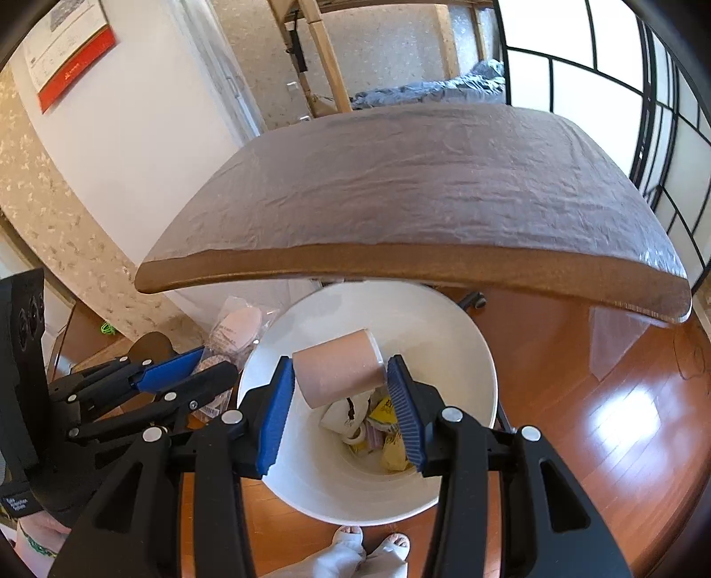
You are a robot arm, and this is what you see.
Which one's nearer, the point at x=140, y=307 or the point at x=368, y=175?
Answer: Should be the point at x=368, y=175.
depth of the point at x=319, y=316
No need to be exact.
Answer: It's roughly 352 millimetres from the lens.
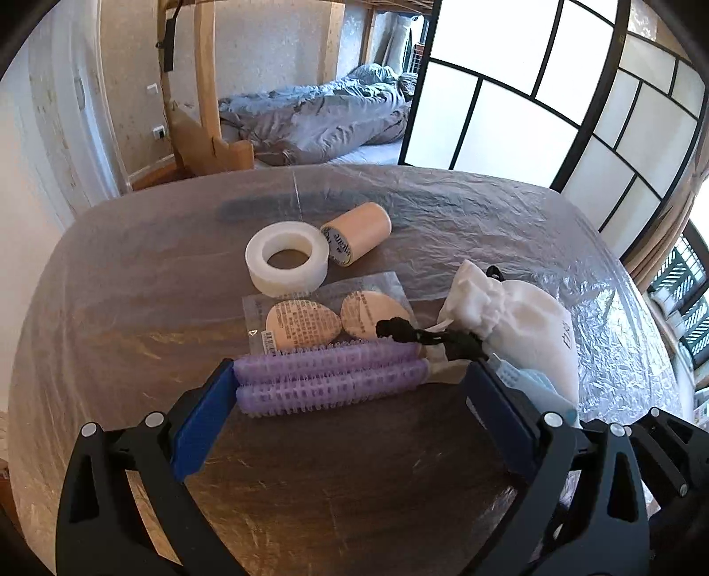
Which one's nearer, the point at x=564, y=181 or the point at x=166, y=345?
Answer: Should be the point at x=166, y=345.
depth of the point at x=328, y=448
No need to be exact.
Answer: It's roughly 110 millimetres from the lens.
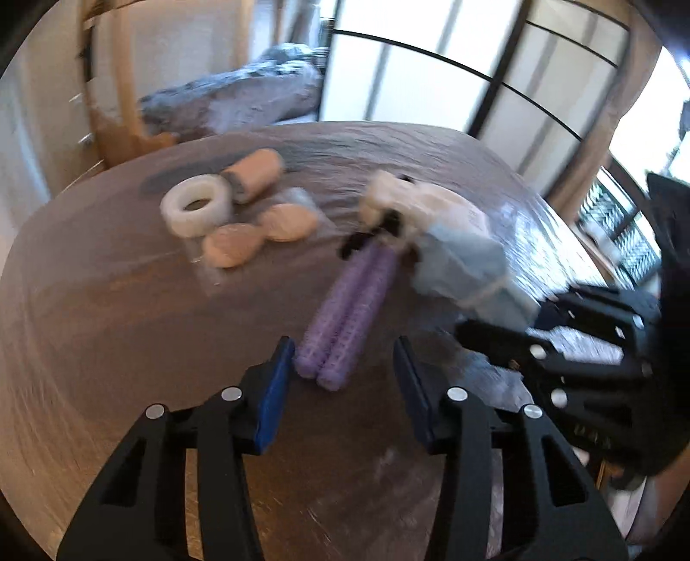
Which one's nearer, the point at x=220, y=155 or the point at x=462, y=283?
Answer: Should be the point at x=462, y=283.
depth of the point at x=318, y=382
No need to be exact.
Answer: It's roughly 122 millimetres from the lens.
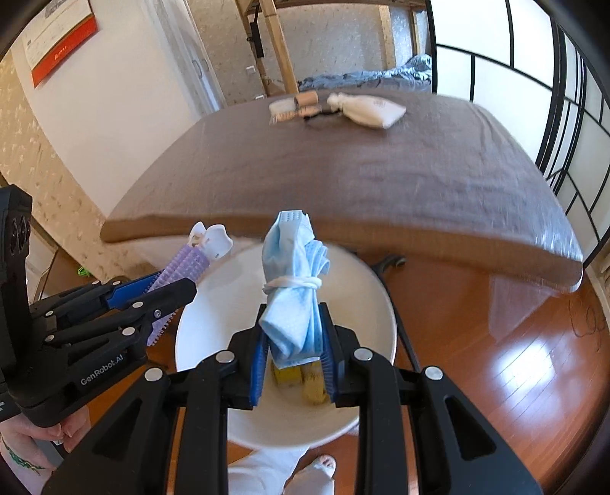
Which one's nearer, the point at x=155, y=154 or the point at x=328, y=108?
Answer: Should be the point at x=328, y=108.
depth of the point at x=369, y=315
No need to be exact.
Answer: It's roughly 264 millimetres from the lens.
